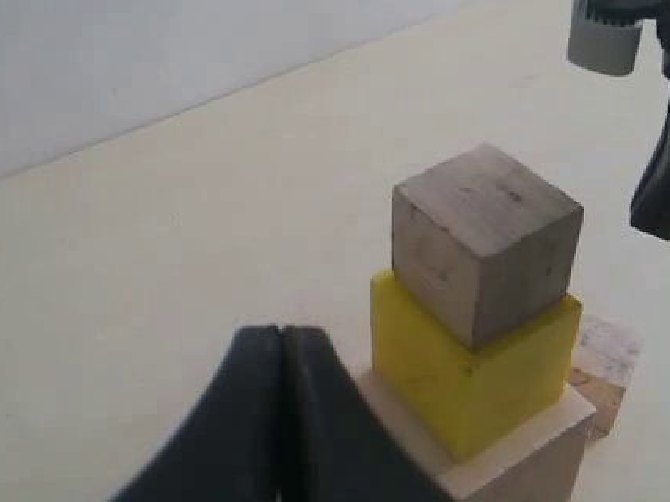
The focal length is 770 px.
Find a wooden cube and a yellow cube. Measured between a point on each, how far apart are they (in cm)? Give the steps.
Wooden cube: at (482, 232), depth ≈ 27.6 cm
Yellow cube: at (473, 394), depth ≈ 30.2 cm
Gap in the image plane ≈ 6.5 cm
Depth gap = 30.2 - 27.6 = 2.6 cm
Distance = sqrt(gap in the image plane^2 + depth gap^2) = sqrt(6.5^2 + 2.6^2) = 7.0 cm
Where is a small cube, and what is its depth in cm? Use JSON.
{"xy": [513, 487], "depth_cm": 33.8}
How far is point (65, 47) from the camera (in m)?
0.623
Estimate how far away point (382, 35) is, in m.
0.791
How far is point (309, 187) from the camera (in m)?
0.609
